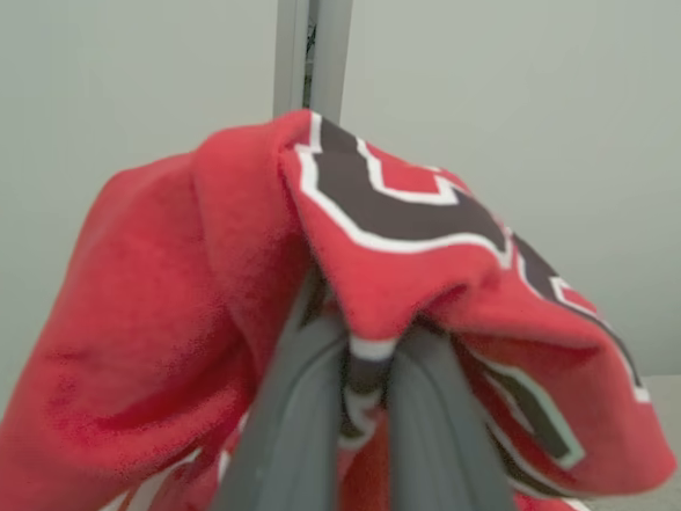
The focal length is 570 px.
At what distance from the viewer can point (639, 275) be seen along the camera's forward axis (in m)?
0.785

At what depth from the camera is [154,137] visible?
23.38 inches

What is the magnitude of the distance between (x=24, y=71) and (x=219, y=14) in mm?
194

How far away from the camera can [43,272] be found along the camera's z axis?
0.649 metres

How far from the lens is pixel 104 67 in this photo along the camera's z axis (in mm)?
552

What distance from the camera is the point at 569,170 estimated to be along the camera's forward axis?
682mm

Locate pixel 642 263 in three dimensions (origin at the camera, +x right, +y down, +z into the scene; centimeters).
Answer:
(42.5, 1.2, 77.7)

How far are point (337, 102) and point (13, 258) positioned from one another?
0.395 meters

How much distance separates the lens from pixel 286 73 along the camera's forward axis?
583 millimetres

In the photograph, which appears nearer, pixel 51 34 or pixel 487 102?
pixel 51 34

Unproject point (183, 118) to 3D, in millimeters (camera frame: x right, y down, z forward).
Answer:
(-164, -142, 589)

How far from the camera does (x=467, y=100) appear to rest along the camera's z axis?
0.618 metres

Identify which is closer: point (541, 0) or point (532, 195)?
point (541, 0)

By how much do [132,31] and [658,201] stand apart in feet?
2.181

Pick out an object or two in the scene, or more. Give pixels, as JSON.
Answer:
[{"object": "lettered garment", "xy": [374, 252]}]

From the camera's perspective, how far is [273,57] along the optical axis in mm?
573

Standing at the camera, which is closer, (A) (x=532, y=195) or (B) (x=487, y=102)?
(B) (x=487, y=102)

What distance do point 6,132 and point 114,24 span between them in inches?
6.13
